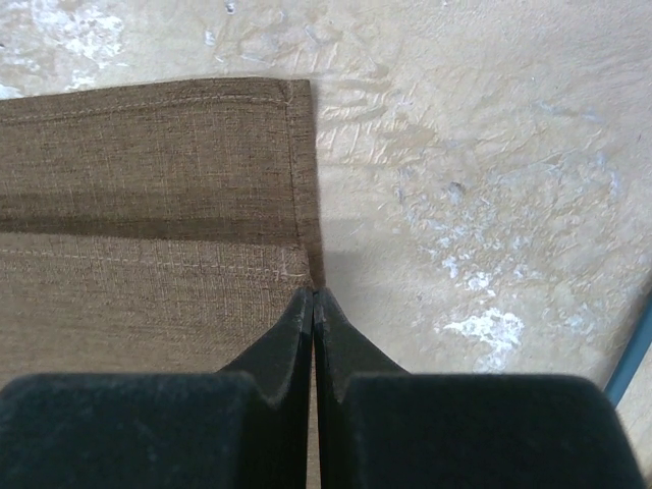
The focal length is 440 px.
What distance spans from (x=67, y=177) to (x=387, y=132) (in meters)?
0.137

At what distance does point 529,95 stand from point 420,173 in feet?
0.167

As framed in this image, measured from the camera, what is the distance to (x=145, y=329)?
20.0 cm

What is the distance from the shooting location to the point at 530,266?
0.189 m

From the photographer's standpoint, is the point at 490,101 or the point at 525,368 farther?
the point at 525,368

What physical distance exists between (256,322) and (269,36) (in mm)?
118

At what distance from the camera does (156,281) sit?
0.195m

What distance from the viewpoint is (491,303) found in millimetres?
193

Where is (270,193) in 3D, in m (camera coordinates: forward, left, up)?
(0.185, 0.023, 0.021)

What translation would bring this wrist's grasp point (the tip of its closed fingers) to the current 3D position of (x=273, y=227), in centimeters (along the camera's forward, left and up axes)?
(3.9, 1.8, 2.5)

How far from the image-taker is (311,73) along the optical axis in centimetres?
17.5

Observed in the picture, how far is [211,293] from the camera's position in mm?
195

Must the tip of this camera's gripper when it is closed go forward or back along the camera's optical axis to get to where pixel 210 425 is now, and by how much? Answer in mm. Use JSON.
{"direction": "back", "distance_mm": 118}

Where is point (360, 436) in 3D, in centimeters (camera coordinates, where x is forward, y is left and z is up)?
(3.2, -0.3, -1.4)

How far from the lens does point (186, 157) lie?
0.183 meters

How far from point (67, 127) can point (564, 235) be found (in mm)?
212

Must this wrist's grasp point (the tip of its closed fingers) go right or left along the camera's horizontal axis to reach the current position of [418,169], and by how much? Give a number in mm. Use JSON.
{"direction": "right", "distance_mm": 42}

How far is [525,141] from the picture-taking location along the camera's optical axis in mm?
178

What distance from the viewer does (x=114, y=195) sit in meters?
0.188

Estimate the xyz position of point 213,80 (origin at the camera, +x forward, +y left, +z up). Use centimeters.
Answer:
(17.5, 4.5, 6.5)

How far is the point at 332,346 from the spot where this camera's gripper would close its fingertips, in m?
0.057

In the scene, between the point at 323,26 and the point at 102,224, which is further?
the point at 102,224

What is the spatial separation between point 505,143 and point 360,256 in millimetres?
74

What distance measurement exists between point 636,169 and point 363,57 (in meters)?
0.118
